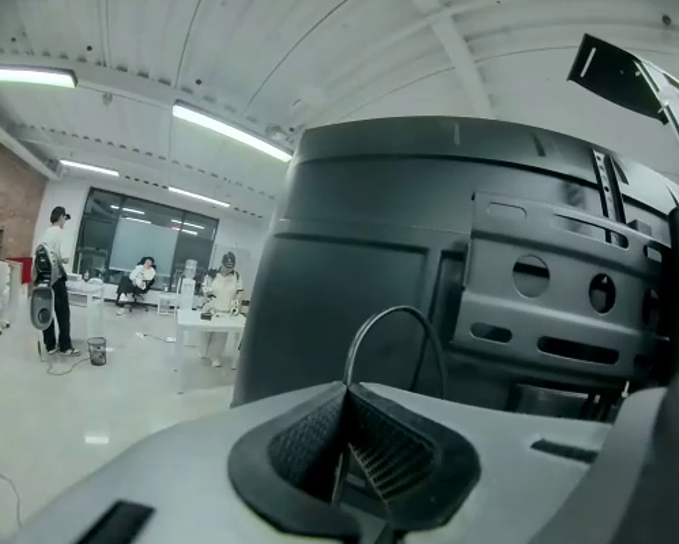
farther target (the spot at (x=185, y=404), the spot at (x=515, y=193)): The spot at (x=185, y=404)
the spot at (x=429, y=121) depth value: 28.1 cm
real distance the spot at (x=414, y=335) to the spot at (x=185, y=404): 232.8 cm
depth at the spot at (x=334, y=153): 32.2 cm
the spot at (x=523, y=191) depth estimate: 19.5 cm
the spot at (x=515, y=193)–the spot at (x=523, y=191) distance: 1.3 cm
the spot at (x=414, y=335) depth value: 21.6 cm
